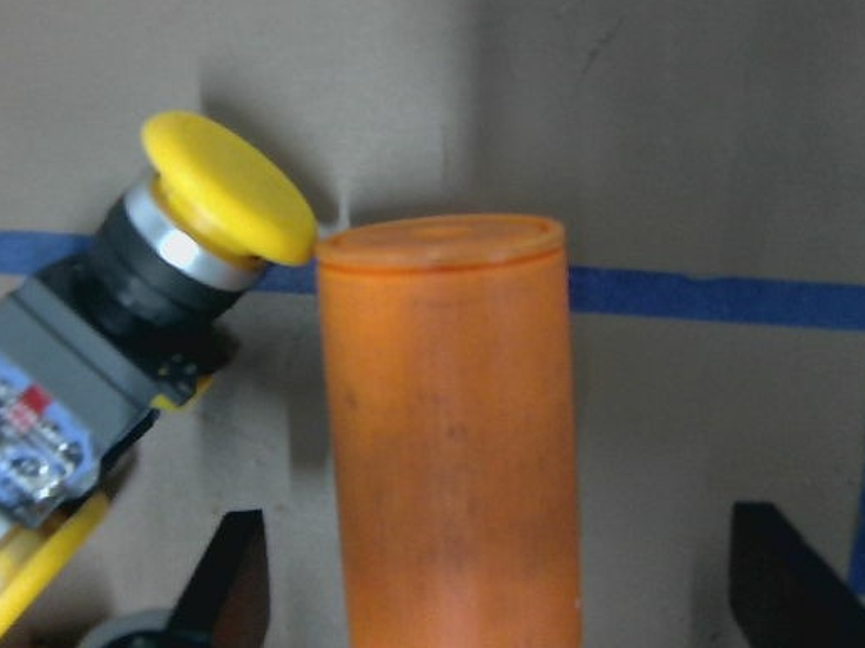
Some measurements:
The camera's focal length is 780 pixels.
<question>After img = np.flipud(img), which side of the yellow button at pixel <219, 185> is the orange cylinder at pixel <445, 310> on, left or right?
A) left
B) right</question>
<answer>B) right</answer>
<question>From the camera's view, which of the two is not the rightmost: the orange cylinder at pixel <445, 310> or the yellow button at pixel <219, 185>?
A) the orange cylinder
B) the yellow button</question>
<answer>B) the yellow button</answer>
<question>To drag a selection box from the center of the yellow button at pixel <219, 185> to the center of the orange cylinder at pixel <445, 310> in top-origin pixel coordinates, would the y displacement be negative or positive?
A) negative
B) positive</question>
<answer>B) positive</answer>
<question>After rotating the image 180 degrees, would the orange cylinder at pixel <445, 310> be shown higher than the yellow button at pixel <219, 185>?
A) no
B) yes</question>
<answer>B) yes</answer>
